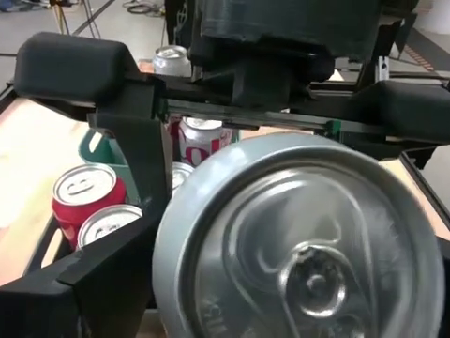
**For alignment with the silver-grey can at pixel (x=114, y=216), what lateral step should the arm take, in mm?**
112 millimeters to the left or so.

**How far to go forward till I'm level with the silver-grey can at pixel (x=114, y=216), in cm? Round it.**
12 centimeters in the pointing direction.

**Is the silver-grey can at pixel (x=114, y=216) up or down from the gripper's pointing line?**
Move the gripper down.

